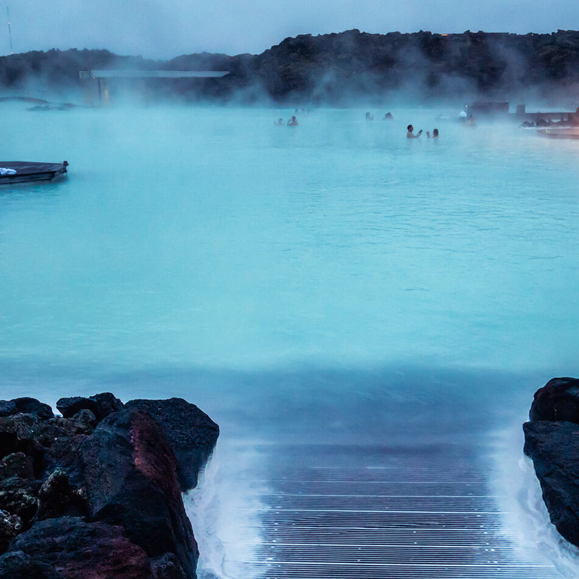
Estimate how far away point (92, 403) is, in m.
3.17
